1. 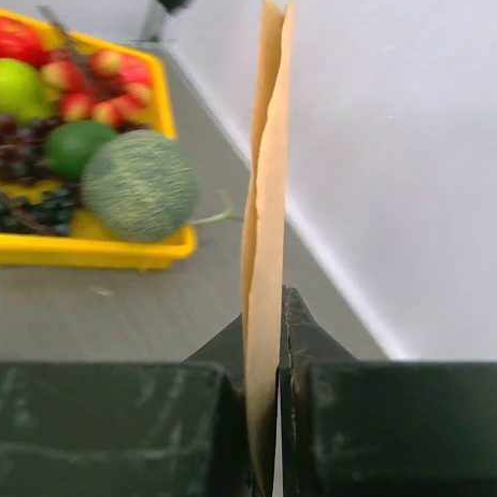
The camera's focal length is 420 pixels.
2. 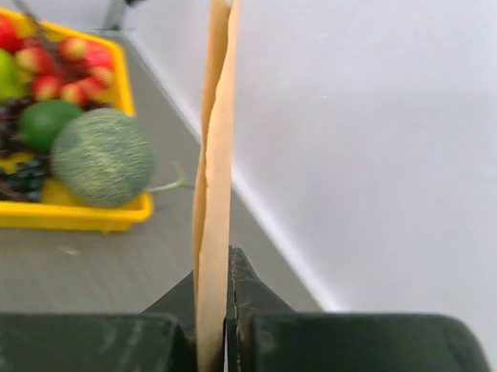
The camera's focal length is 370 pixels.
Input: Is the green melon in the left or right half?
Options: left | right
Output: left
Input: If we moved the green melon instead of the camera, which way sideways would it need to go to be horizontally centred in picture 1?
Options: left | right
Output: right
